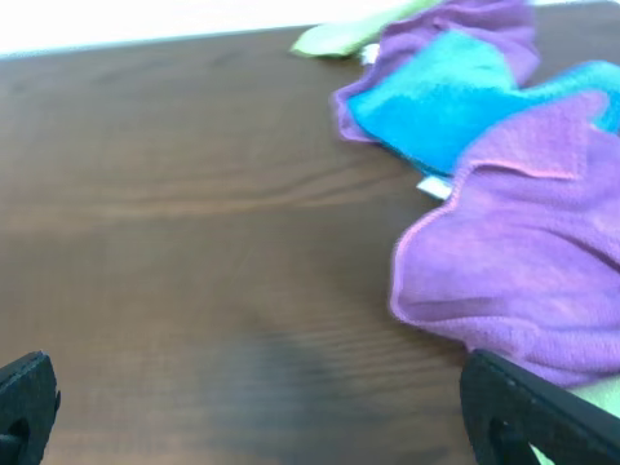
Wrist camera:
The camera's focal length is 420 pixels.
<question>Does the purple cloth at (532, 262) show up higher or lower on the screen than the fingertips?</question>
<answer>Higher</answer>
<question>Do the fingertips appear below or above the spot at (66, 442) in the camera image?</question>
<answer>Above</answer>
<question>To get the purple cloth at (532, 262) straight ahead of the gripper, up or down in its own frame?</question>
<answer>Down</answer>
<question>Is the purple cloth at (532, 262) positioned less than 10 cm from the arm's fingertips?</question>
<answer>No</answer>
